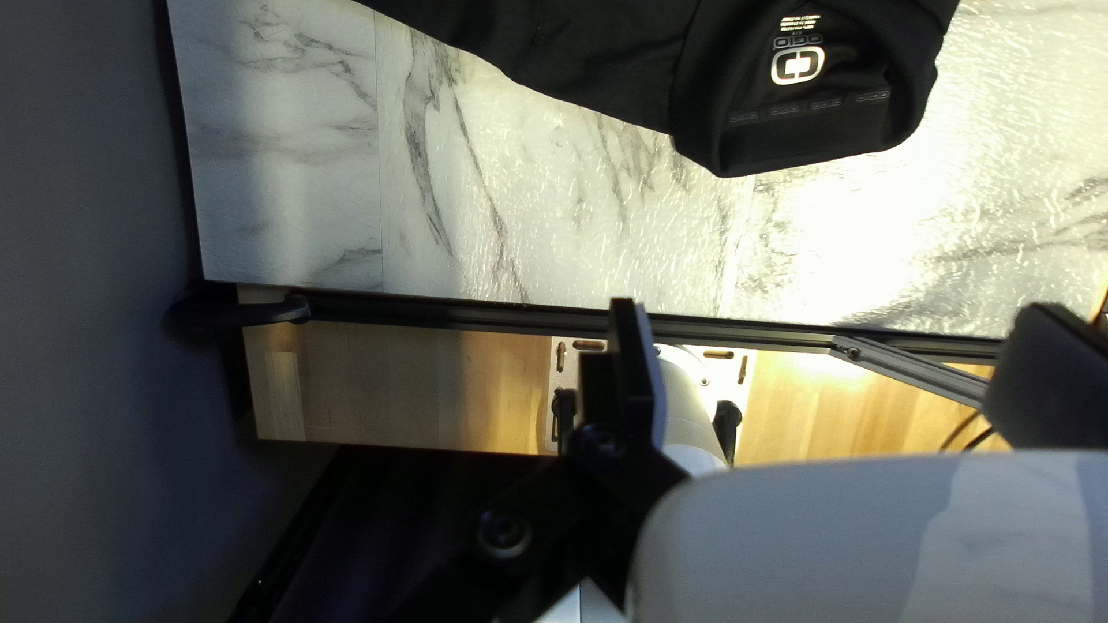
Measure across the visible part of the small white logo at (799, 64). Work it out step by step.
True span ≈ 4.0 cm
Edges: (771, 68), (824, 62)
Span in pixels = √((824 - 771)² + (68 - 62)²) = 53 px
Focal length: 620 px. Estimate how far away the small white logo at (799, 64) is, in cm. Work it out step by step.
Depth = focal length · true span / span in pixels = 620 · 4.0 / 53 = 46.8 cm
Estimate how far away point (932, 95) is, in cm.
47.9
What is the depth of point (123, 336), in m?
0.480
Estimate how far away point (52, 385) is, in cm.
42.0
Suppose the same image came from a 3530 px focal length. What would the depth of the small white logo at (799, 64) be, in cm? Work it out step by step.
Depth = focal length · true span / span in pixels = 3530 · 4.0 / 53 = 266.4 cm
